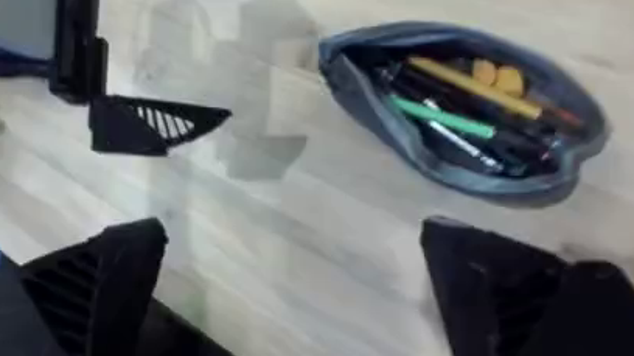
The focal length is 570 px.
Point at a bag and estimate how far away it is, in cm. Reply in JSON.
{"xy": [468, 108], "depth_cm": 45.2}
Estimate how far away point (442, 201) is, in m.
0.490
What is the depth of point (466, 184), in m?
0.444
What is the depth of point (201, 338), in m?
0.581
